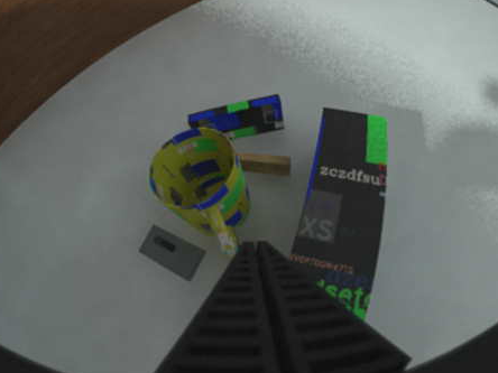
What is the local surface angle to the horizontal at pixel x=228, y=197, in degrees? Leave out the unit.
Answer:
89
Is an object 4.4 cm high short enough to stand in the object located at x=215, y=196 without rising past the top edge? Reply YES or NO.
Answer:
YES.
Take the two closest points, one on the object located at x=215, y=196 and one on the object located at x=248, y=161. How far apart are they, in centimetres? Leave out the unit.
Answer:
0.8
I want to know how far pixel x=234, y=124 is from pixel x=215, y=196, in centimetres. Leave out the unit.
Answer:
12.3
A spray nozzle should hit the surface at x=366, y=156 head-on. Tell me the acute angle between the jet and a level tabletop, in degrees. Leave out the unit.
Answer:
90
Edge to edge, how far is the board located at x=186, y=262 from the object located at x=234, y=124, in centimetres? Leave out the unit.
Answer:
10.7
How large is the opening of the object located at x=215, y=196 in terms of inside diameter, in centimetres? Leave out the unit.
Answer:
6.9
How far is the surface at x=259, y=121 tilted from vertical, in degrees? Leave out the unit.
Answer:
0
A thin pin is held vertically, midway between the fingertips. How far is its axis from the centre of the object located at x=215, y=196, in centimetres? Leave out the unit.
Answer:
9.3
